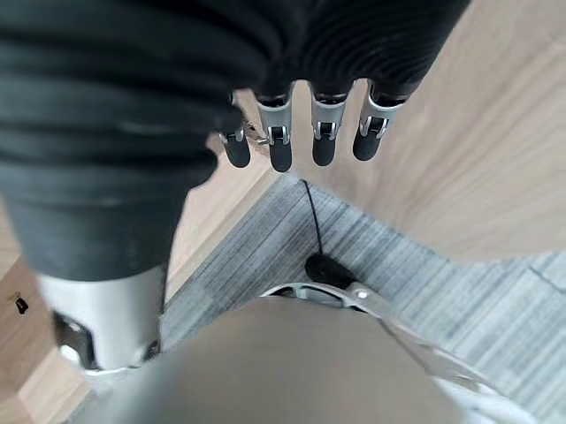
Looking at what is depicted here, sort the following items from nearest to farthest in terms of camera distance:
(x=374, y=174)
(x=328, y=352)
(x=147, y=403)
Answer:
(x=147, y=403), (x=328, y=352), (x=374, y=174)

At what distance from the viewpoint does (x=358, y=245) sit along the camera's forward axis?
61.5 cm

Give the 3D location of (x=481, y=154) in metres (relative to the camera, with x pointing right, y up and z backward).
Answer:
(0.171, 0.057, -0.222)

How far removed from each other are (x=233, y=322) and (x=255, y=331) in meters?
0.014

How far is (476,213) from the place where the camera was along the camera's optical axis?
1.023 feet

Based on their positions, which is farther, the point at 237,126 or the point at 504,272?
the point at 504,272

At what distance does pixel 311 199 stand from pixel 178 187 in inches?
23.81

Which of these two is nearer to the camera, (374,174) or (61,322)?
(61,322)

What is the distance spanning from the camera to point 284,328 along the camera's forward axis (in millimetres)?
159

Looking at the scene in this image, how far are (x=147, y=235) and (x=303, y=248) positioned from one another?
0.588 metres

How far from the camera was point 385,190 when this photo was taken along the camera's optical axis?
405mm

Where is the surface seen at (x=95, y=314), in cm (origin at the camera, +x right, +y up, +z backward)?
(-4.2, -2.1, -6.7)

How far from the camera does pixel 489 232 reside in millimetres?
338

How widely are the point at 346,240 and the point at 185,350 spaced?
54.7cm

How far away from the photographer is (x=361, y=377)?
0.128 meters

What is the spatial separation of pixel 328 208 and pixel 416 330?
31.2 cm

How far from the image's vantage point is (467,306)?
56.0 cm

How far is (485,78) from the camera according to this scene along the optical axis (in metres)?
0.162

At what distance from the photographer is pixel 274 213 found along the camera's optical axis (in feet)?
2.173

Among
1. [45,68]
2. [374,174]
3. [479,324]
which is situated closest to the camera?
[45,68]

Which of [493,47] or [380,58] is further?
[493,47]

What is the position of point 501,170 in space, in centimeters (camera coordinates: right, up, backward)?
(19.0, 4.5, -22.5)

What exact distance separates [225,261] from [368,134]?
1.845ft
